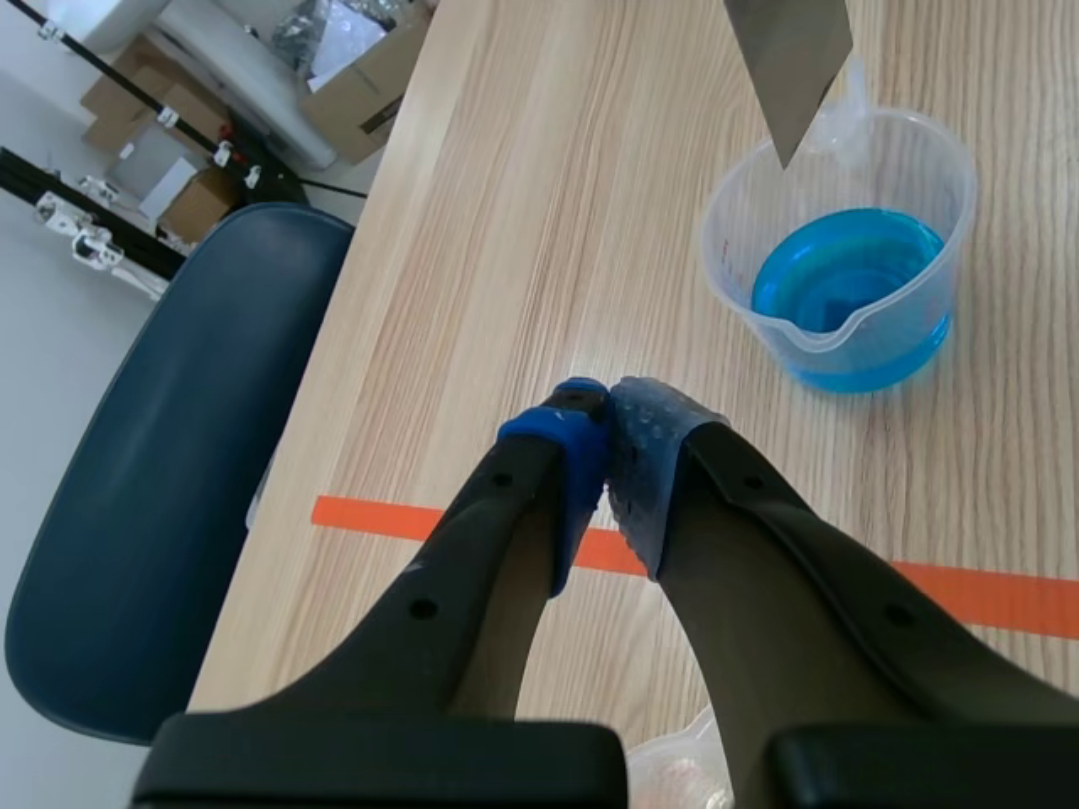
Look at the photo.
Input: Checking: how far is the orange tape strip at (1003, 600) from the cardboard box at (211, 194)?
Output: 216.3 cm.
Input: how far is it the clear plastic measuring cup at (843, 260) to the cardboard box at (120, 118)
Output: 240.4 cm.
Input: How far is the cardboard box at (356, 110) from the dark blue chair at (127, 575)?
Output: 187.9 cm.
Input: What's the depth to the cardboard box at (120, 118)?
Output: 201.9 cm.
